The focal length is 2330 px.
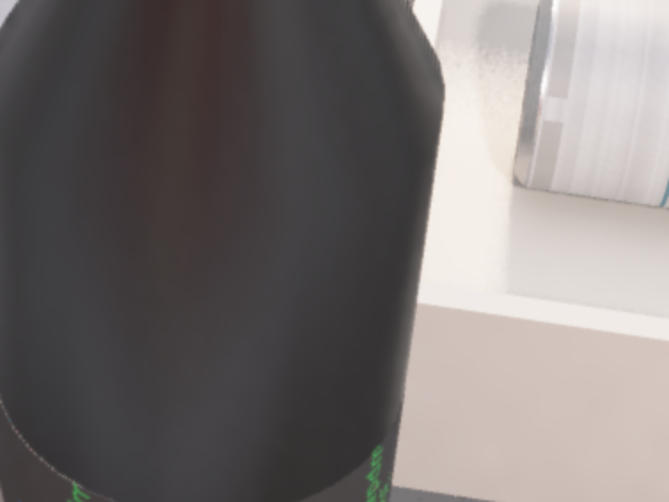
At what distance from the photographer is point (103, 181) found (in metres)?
0.414

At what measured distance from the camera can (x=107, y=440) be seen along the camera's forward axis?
17.94 inches

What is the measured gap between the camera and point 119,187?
1.354 feet

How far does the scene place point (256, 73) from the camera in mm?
406

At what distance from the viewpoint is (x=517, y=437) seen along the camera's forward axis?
0.660 metres

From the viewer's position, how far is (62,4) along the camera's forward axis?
0.417 m

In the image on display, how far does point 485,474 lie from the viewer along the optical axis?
673 millimetres

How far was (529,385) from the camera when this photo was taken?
0.646 metres

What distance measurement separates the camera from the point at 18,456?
0.483 m
